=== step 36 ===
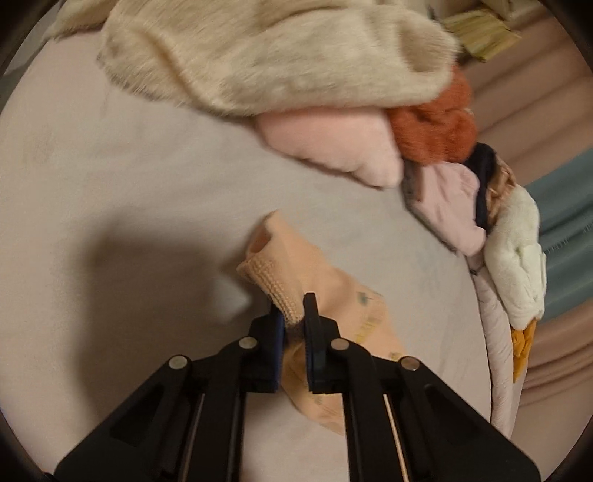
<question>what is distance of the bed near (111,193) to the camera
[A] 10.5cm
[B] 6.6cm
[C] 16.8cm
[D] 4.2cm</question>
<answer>[A] 10.5cm</answer>
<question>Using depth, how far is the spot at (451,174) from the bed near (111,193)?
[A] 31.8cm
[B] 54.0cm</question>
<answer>[B] 54.0cm</answer>
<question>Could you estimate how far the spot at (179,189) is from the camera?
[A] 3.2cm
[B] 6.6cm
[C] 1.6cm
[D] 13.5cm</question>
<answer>[D] 13.5cm</answer>
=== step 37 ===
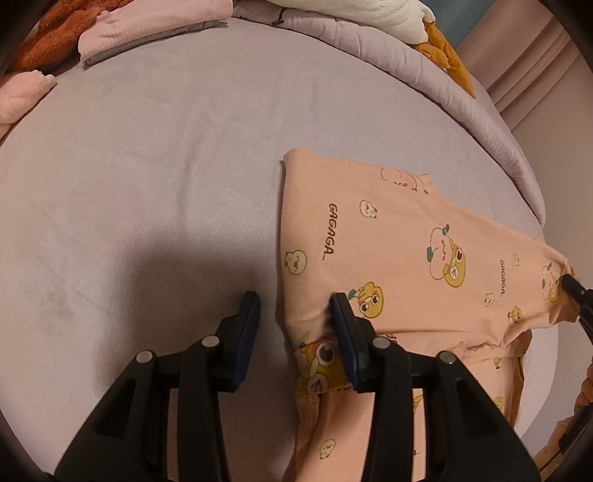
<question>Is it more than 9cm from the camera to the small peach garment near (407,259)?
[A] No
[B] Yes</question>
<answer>[B] Yes</answer>
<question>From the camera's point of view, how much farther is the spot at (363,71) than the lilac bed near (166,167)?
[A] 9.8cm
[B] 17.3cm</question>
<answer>[B] 17.3cm</answer>
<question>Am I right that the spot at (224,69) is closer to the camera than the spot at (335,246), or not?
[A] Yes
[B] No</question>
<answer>[B] No</answer>
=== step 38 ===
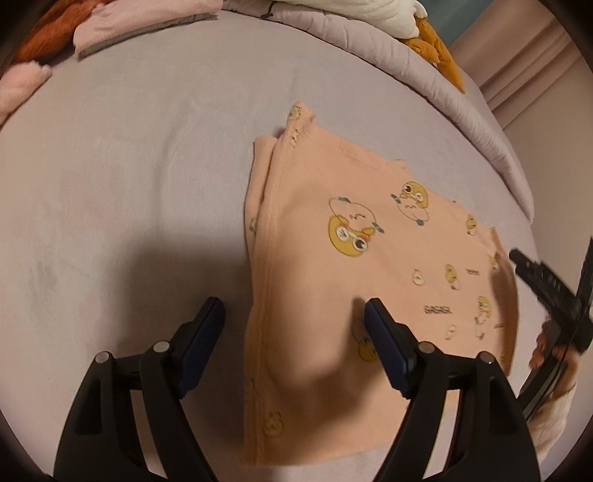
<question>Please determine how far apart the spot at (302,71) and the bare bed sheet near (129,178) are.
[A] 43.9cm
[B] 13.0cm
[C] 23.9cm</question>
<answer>[C] 23.9cm</answer>
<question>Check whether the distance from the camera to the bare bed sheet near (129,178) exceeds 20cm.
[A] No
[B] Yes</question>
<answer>[A] No</answer>
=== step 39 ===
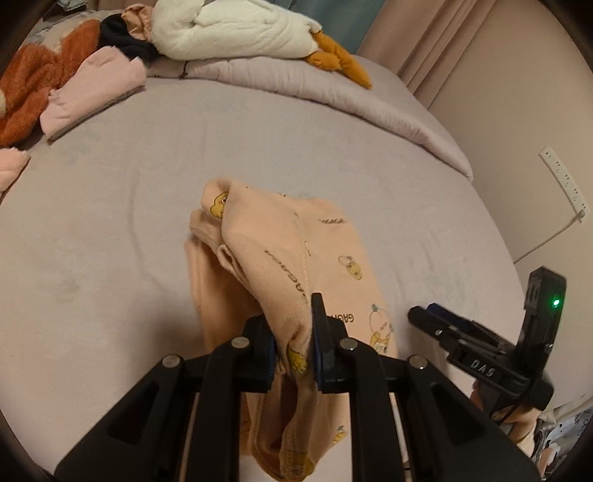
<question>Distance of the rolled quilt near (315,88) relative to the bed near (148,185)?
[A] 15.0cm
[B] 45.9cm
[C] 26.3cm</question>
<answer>[B] 45.9cm</answer>
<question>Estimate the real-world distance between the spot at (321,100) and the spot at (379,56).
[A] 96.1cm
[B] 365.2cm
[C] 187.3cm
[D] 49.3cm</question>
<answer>[A] 96.1cm</answer>
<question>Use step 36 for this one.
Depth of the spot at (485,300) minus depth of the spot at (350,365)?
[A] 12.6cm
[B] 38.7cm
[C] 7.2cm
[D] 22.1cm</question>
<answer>[B] 38.7cm</answer>
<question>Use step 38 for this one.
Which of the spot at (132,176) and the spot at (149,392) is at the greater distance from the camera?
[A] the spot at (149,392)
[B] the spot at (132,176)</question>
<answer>[B] the spot at (132,176)</answer>
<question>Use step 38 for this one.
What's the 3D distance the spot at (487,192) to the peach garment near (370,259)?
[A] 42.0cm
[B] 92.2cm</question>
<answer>[A] 42.0cm</answer>
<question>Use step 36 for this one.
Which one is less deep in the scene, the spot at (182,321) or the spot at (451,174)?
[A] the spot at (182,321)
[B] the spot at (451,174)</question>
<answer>[A] the spot at (182,321)</answer>
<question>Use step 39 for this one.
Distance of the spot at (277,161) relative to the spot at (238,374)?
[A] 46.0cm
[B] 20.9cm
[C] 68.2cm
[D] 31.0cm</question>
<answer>[D] 31.0cm</answer>
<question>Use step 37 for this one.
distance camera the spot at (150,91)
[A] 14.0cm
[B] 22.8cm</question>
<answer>[A] 14.0cm</answer>
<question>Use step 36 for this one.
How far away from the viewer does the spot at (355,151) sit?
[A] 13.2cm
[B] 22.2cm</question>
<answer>[B] 22.2cm</answer>
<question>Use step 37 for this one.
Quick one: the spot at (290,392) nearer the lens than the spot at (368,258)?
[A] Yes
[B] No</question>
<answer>[A] Yes</answer>
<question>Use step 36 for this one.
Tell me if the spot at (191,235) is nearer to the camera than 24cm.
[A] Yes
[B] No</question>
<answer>[A] Yes</answer>
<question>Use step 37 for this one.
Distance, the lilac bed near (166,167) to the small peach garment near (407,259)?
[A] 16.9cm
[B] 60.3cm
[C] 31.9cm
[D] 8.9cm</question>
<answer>[A] 16.9cm</answer>
